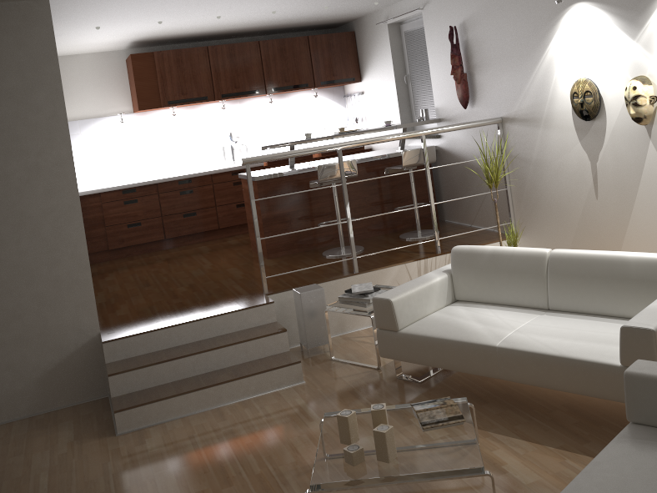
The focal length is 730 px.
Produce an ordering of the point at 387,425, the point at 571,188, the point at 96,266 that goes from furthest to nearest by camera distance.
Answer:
1. the point at 96,266
2. the point at 571,188
3. the point at 387,425

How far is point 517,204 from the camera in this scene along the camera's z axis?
248 inches

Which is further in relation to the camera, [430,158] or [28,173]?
[430,158]

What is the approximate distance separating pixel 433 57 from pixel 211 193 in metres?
3.01

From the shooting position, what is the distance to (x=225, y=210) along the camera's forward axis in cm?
851

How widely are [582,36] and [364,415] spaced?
3.09m

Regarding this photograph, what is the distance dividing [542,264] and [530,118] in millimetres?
1771

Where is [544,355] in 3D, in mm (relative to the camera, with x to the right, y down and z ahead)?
(1122, 559, 3913)

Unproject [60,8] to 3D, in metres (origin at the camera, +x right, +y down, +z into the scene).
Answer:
(-2.01, -1.76, 5.29)

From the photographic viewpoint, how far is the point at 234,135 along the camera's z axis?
8.84 m

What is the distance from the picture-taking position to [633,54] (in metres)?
4.64

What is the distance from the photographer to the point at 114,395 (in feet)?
16.1

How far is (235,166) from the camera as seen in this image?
8490 mm

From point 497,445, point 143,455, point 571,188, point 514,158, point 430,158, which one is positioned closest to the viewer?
point 497,445

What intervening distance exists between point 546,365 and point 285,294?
7.75 feet

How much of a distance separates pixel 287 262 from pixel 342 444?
329 cm

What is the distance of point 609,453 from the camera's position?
9.33 feet

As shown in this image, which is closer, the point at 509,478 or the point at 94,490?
the point at 509,478

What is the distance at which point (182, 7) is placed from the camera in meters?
5.95

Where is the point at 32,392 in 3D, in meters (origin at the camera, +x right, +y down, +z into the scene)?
(-2.01, 0.97, 5.22)

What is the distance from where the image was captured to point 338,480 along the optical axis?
3.25 metres

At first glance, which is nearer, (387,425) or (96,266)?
(387,425)

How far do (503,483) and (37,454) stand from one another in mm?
2756
